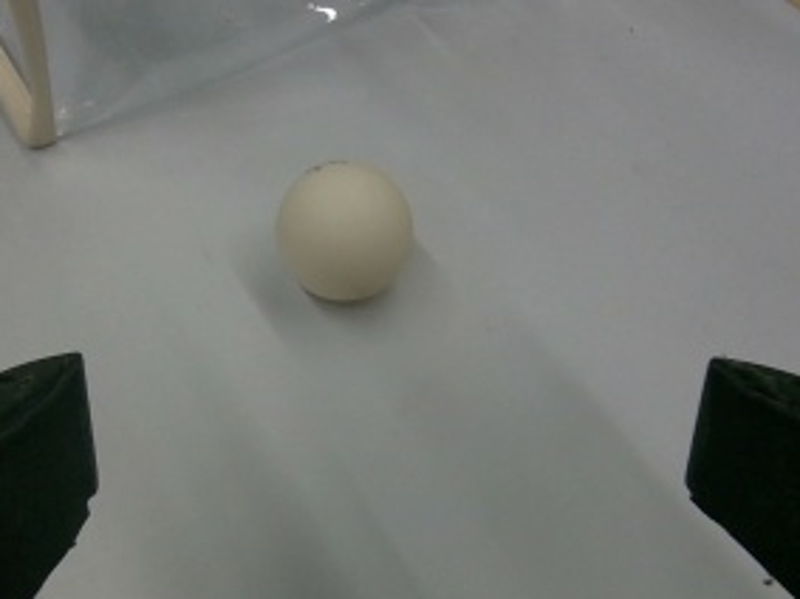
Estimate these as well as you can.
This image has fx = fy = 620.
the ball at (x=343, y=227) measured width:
3.9 centimetres
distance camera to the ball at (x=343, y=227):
16.2 centimetres
